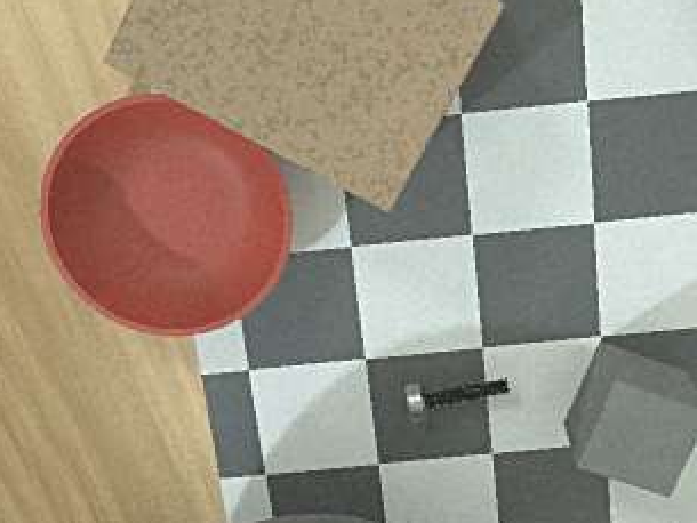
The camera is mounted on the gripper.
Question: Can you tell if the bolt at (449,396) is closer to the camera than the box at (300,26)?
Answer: no

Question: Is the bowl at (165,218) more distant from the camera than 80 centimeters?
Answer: no

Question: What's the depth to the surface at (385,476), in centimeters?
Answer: 45 centimeters

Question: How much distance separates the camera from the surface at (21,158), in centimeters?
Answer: 42 centimeters

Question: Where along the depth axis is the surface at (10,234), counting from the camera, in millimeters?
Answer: 428 millimeters

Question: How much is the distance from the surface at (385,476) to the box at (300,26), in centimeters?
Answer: 21 centimeters

